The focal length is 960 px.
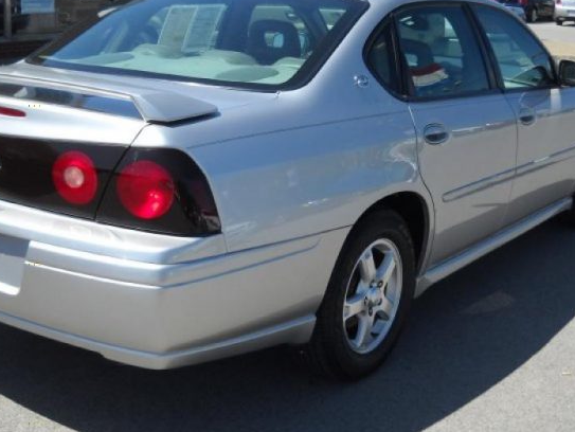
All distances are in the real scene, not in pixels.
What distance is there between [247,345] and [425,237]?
4.21 ft

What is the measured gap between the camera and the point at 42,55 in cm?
450

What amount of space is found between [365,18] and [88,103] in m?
1.42

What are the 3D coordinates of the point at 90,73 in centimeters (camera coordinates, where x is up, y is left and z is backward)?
(61, 85, -410)

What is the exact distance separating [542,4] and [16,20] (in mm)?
26754

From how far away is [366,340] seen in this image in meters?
4.14

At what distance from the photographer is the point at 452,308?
5138 mm

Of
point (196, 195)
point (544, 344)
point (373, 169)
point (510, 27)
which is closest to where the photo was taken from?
point (196, 195)

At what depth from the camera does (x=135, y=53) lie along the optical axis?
4.30 meters

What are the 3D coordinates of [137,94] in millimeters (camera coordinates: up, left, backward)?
(415, 515, -3271)

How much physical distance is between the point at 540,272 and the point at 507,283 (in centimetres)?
32

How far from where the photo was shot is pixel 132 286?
3092 millimetres

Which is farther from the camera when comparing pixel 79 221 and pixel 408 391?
pixel 408 391

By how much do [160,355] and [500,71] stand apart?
2.75 m

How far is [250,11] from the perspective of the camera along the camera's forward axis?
432 cm

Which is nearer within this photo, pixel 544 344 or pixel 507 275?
pixel 544 344

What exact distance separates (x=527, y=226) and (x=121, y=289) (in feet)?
10.2

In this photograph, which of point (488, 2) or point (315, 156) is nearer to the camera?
point (315, 156)

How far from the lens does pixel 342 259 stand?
150 inches

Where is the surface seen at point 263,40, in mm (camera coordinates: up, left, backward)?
(755, 105, -4140)

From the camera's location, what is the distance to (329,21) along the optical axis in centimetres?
416

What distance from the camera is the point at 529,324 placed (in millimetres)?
4956

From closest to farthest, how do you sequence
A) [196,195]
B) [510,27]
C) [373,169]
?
[196,195] < [373,169] < [510,27]
